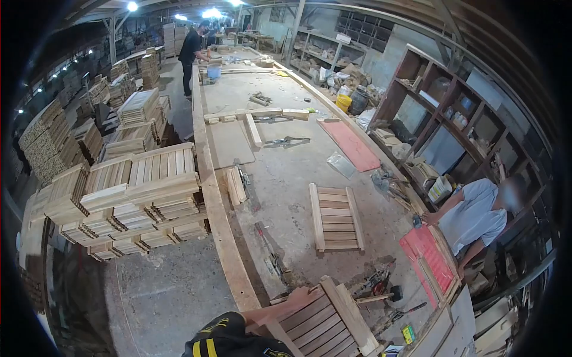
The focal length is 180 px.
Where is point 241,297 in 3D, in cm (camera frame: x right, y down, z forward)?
(-17.6, 45.6, 62.2)

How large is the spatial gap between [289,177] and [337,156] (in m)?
0.45

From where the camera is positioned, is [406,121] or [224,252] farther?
[406,121]

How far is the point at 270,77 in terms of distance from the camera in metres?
2.18

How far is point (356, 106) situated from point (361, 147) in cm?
217.2

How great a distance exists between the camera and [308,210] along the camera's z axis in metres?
1.01

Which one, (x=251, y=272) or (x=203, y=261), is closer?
(x=251, y=272)

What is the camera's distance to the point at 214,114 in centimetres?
136.6

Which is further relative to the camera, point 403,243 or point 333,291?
point 403,243

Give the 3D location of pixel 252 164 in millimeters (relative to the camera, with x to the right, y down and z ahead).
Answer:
(-210, -125, 1136)

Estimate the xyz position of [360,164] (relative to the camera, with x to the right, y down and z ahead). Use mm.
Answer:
(588, -155, 1349)

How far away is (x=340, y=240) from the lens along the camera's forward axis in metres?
0.91

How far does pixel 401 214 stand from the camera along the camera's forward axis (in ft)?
3.74

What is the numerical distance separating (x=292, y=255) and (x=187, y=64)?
3203 mm

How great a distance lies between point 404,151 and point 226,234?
2950 mm

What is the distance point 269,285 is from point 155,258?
112.9 centimetres

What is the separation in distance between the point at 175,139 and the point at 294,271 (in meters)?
2.13

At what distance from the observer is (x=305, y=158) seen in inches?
50.01

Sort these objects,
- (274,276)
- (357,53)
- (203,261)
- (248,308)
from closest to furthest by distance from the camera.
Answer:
(248,308) < (274,276) < (203,261) < (357,53)

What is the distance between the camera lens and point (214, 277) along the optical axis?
124.3cm

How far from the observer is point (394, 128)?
9.903ft

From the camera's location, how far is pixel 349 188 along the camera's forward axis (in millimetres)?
1180

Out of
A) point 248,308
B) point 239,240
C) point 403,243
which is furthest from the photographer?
point 403,243
